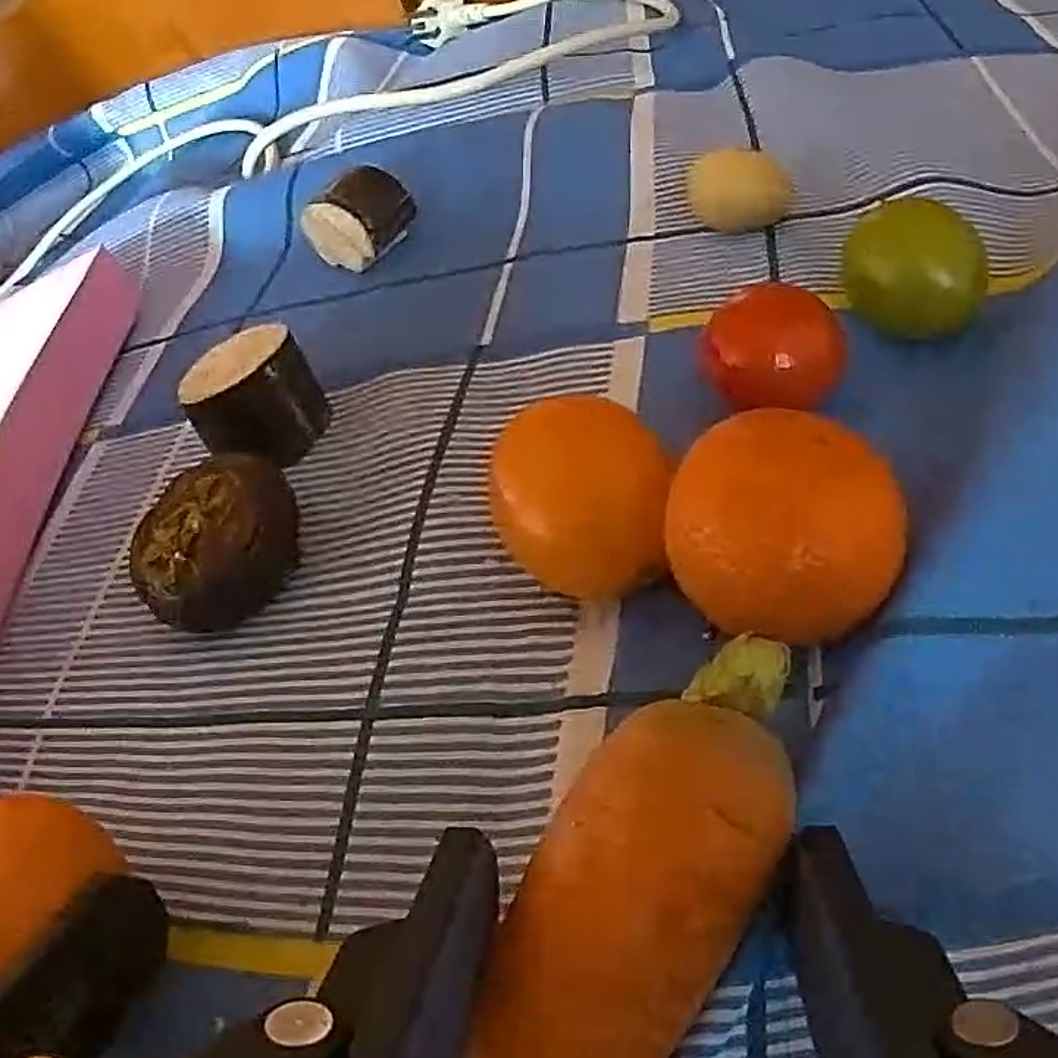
Q: To end up at the green fruit seen at (914, 257), should the carrot be nudged left or right?
A: right
Q: Does the orange seen at (783, 516) come in wider than 3.6 inches?
A: no
Q: If we moved the red tomato seen at (775, 343) instead of the camera, which way sideways would it need to go to be horizontally centred in the photo?
A: left
Q: To head to the orange seen at (783, 516), should the carrot move down or up in the image?
A: up
Q: what sideways direction should the orange seen at (783, 516) move in to be centred in the image horizontally?
A: left
Q: For reaching the red tomato seen at (775, 343), does the orange seen at (783, 516) go up or down in the picture?
A: up
Q: In this wrist-camera image, is the carrot farther from the camera than the red tomato seen at (775, 343) or closer to it?
A: closer
